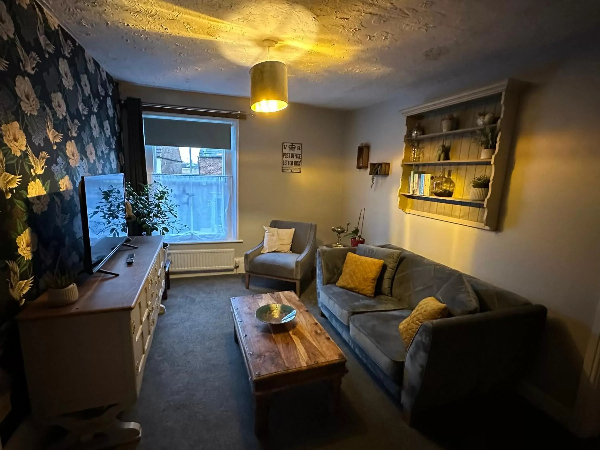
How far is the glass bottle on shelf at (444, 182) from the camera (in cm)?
261.3
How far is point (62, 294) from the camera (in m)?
1.480
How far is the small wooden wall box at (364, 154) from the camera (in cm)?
384.2
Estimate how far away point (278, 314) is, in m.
2.150
